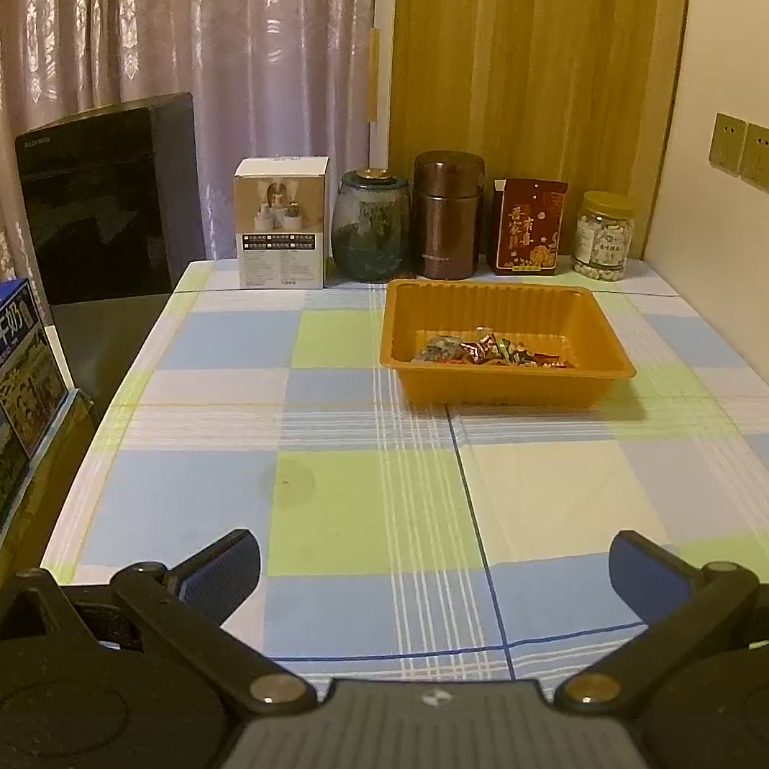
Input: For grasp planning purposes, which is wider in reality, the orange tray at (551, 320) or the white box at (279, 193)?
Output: orange tray
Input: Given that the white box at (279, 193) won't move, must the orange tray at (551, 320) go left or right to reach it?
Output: left
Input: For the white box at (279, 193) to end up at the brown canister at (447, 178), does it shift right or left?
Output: right
